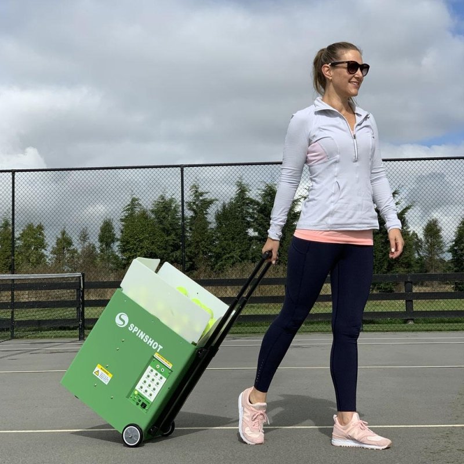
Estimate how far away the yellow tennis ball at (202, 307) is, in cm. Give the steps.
Edge pixels: (192, 298), (213, 317)
Physical span ≈ 15.0 cm
Span in pixels = √((213 − 192)² + (317 − 298)²) = 28 px
Focal length ≈ 710 px
Depth = focal length × physical span ÷ span in pixels = 710 × 15.0 ÷ 28 = 380.4 cm
